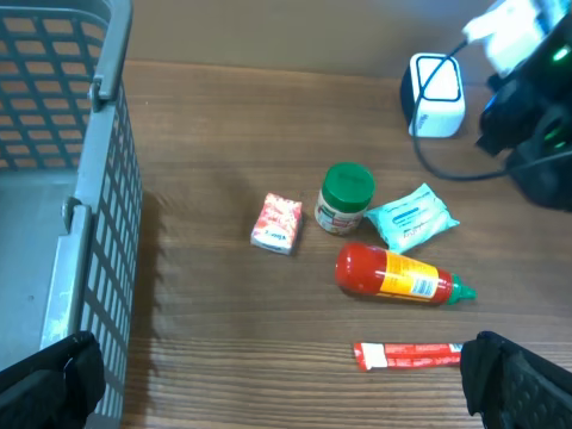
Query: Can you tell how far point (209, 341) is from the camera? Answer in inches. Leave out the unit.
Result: 17.8
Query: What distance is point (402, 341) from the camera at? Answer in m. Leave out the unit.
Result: 0.474
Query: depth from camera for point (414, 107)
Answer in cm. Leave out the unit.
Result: 63.6
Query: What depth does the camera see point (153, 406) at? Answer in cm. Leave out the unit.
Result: 41.1
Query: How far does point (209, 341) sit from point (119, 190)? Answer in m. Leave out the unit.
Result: 0.221
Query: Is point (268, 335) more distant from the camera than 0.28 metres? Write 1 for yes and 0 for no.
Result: 1
